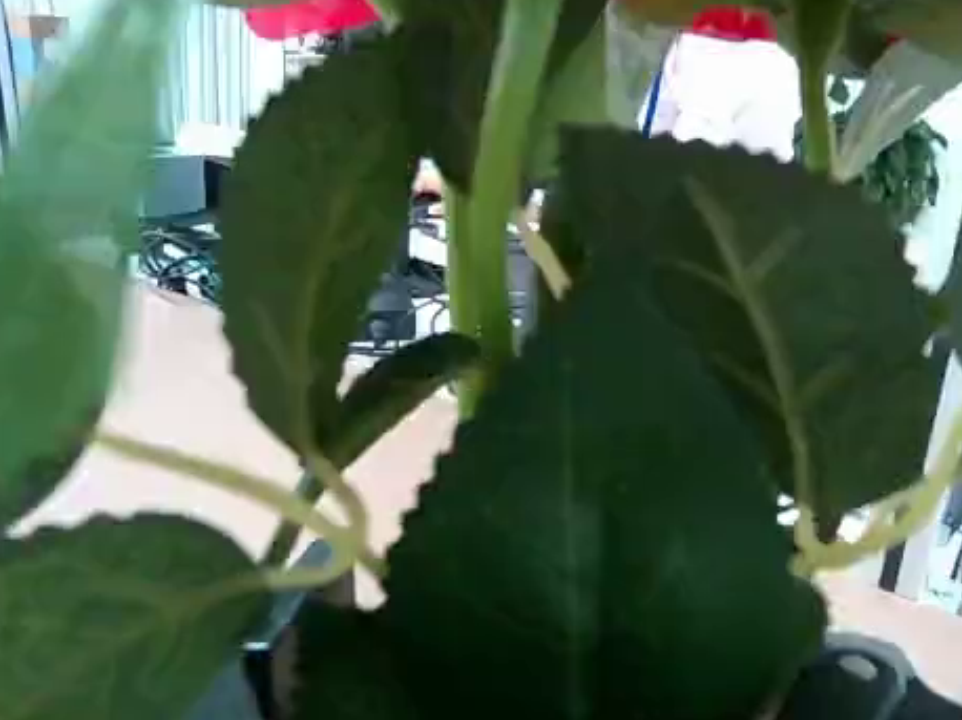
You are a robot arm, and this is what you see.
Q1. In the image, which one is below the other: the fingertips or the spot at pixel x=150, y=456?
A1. The fingertips

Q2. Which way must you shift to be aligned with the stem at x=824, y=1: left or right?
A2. Right

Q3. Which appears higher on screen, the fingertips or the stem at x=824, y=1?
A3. The stem at x=824, y=1

